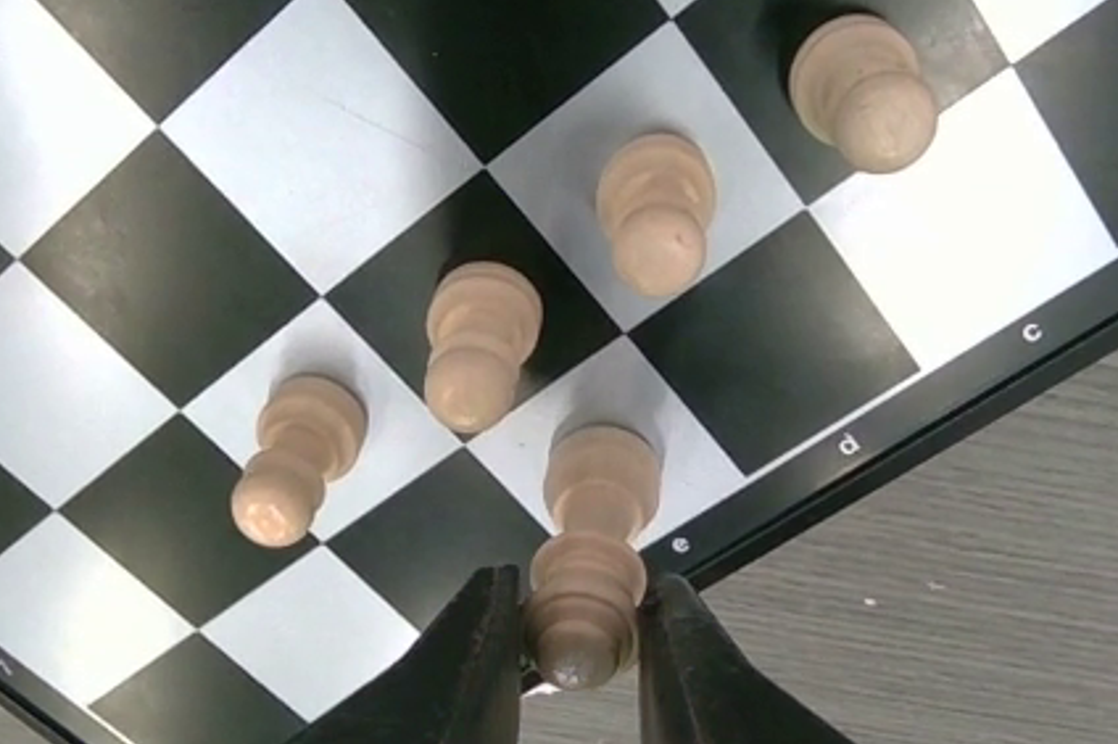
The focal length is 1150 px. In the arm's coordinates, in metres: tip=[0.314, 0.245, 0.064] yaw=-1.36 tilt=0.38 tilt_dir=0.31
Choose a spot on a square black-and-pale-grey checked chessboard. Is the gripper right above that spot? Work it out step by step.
Square black-and-pale-grey checked chessboard: at (25, 114)
Spot straight below the gripper: (574, 595)
Error right in the image ≈ -0.076 m
Error up in the image ≈ 0.054 m
Image right, in the arm's axes = (cos(yaw), sin(yaw)) = (cos(-1.36), sin(-1.36)) = (0.209, -0.978)
Image up, in the arm's axes = (-sin(yaw), cos(yaw)) = (0.978, 0.209)
Move = error right × image right + error up × image up = -0.076 × (0.209, -0.978) + 0.054 × (0.978, 0.209) = (0.037, 0.086) m
New position = tip + move = (0.314, 0.245) + (0.037, 0.086) = (0.351, 0.331) m
Length of the move = √(0.037² + 0.086²) = 0.094 m
Lined up (within 0.02 m)? 0.094 ≥ 0.02, so no
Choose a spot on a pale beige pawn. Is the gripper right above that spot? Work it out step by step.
Pale beige pawn: at (312, 423)
Spot straight below the gripper: (574, 595)
Error right in the image ≈ -0.040 m
Error up in the image ≈ 0.012 m
Image right, in the arm's axes = (cos(yaw), sin(yaw)) = (cos(-1.36), sin(-1.36)) = (0.209, -0.978)
Image up, in the arm's axes = (-sin(yaw), cos(yaw)) = (0.978, 0.209)
Move = error right × image right + error up × image up = -0.040 × (0.209, -0.978) + 0.012 × (0.978, 0.209) = (0.003, 0.042) m
New position = tip + move = (0.314, 0.245) + (0.003, 0.042) = (0.317, 0.287) m
Length of the move = √(0.003² + 0.042²) = 0.042 m
Lined up (within 0.02 m)? 0.042 ≥ 0.02, so no
